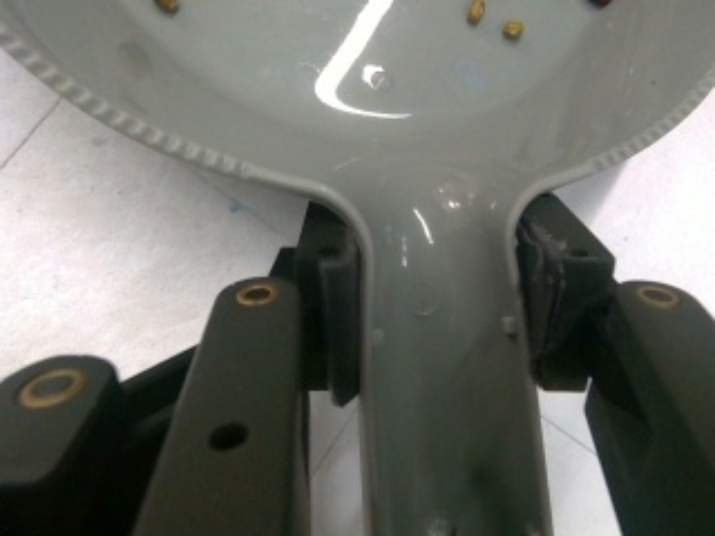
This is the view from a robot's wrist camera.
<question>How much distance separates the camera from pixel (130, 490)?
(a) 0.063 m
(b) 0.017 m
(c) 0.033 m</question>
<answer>a</answer>
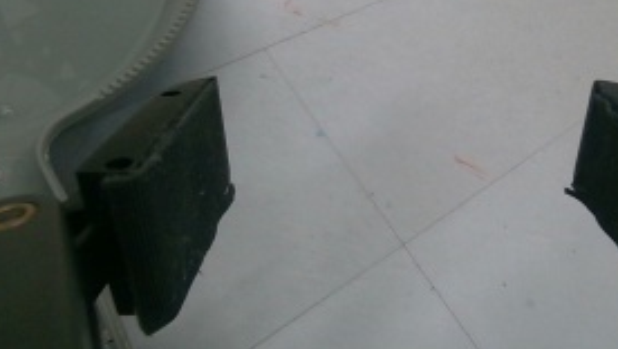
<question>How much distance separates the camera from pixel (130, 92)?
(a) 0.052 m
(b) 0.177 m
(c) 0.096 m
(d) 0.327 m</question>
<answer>b</answer>
